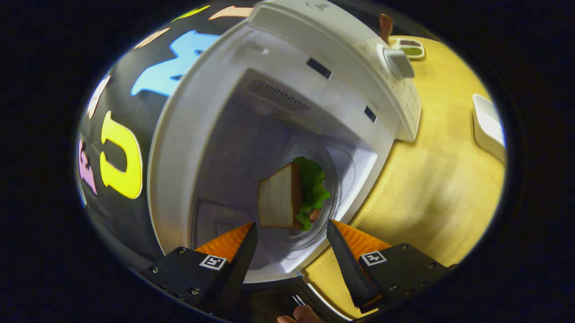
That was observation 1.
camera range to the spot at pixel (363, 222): 188 mm
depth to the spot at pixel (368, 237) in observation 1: 94 mm
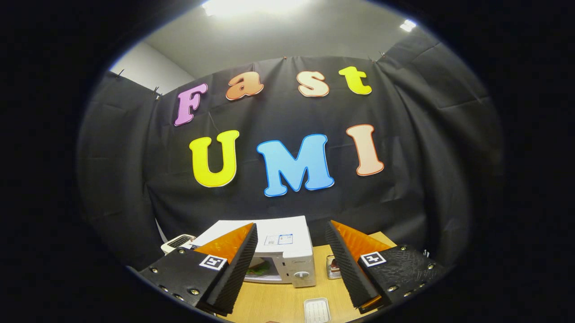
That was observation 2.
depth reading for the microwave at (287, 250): 323 mm
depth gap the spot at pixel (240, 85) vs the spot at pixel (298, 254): 387 mm
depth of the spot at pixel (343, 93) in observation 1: 100 mm
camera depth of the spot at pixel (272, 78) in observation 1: 76 mm
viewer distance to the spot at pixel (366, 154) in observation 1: 172 mm
